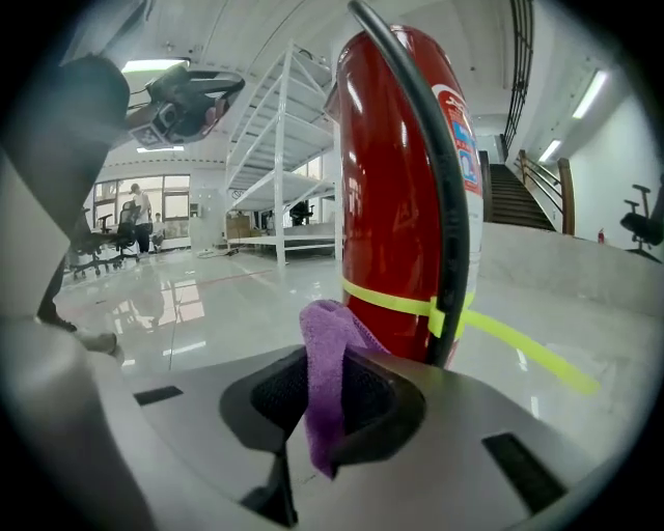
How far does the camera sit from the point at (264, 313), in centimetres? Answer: 37.1
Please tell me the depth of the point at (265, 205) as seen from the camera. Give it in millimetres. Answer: 1963
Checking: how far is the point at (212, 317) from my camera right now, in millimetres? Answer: 332
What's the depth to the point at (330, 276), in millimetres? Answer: 719
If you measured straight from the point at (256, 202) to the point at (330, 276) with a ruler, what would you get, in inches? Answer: 60.2
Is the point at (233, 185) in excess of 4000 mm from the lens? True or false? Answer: false
